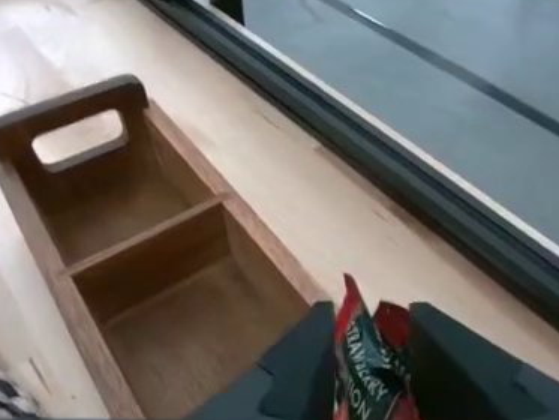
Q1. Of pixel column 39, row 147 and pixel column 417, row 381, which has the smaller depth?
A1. pixel column 417, row 381

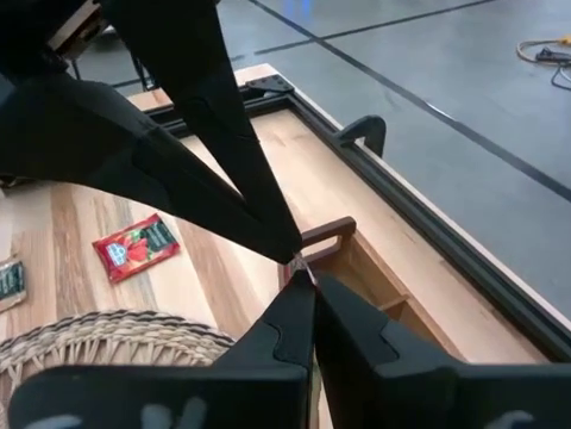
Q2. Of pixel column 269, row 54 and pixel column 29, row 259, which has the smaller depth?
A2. pixel column 29, row 259

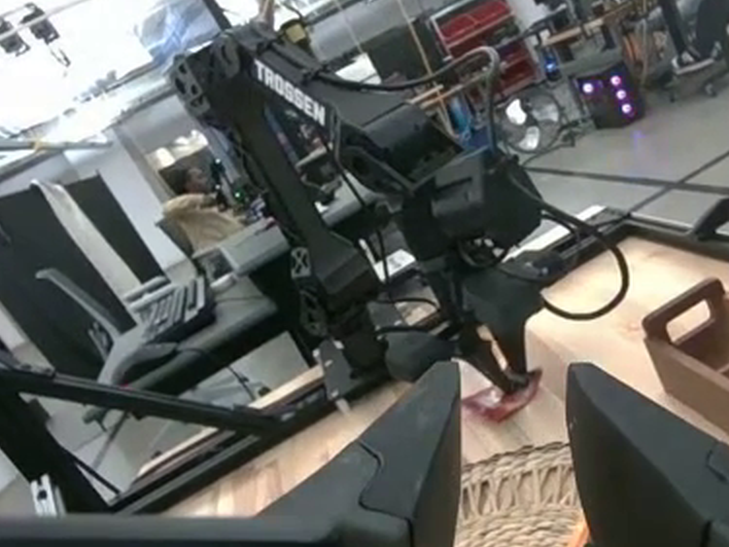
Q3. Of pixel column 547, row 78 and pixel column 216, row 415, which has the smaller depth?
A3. pixel column 216, row 415

